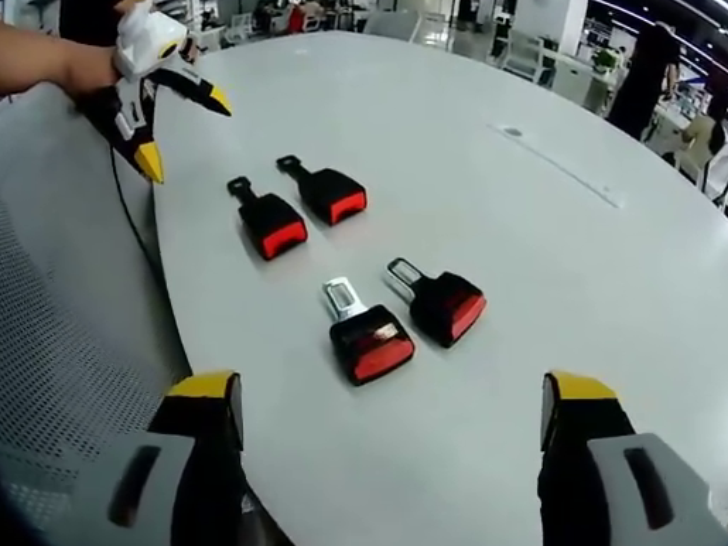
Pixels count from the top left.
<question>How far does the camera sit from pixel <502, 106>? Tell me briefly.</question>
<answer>The camera sees pixel <502, 106> at a depth of 0.619 m.</answer>
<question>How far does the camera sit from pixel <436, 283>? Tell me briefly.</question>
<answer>The camera sees pixel <436, 283> at a depth of 0.240 m.</answer>
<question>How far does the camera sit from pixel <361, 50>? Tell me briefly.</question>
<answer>The camera sees pixel <361, 50> at a depth of 0.878 m.</answer>
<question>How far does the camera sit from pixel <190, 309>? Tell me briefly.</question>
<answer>The camera sees pixel <190, 309> at a depth of 0.237 m.</answer>
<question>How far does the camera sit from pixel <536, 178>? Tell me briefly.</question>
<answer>The camera sees pixel <536, 178> at a depth of 0.407 m.</answer>
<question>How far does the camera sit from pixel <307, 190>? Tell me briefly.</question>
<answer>The camera sees pixel <307, 190> at a depth of 0.310 m.</answer>
